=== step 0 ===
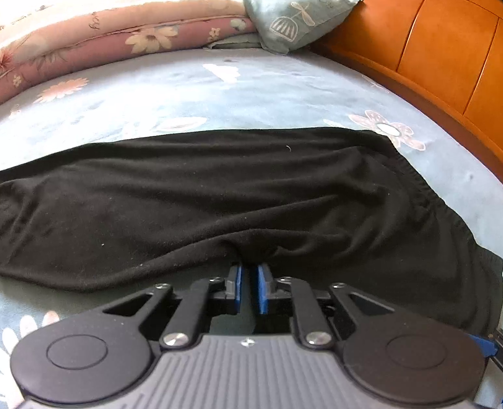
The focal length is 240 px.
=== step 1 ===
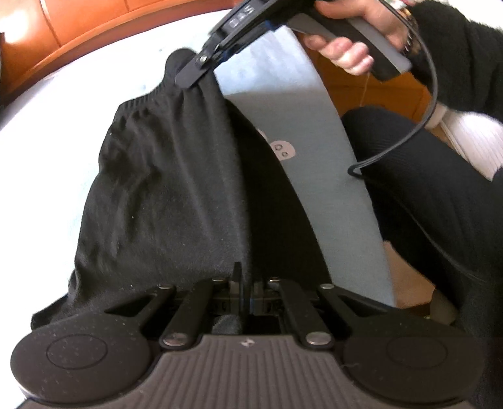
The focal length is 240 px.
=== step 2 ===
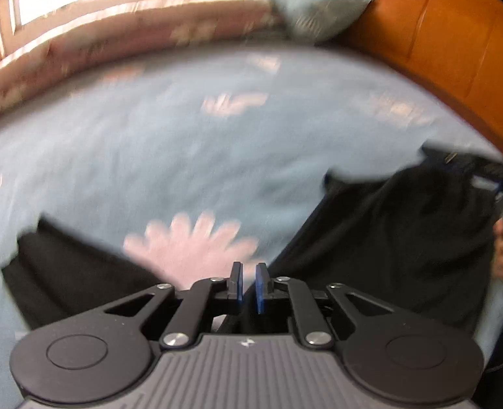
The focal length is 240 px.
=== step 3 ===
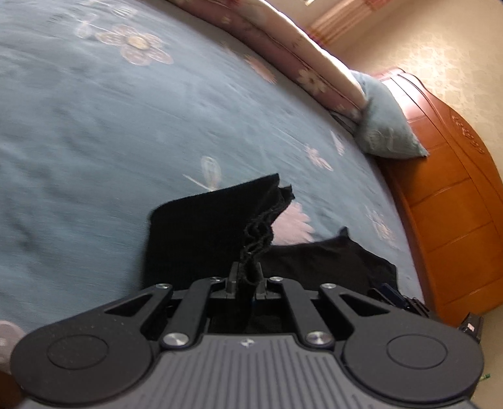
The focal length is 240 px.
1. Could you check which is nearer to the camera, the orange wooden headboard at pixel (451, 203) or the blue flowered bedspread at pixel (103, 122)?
the blue flowered bedspread
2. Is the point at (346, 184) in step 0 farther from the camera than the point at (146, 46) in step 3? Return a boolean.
false
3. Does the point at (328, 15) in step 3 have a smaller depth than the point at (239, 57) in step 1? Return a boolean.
false
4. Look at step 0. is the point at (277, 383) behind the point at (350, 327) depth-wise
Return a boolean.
false
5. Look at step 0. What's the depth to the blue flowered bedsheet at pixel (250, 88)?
around 42 cm
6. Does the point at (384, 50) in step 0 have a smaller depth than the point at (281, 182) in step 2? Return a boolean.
false
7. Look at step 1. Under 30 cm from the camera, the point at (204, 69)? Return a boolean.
true
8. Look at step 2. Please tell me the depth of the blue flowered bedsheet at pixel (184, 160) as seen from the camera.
around 29 cm
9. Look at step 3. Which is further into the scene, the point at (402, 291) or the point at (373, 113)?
the point at (373, 113)
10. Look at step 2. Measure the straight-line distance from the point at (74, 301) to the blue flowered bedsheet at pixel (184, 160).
around 21 cm
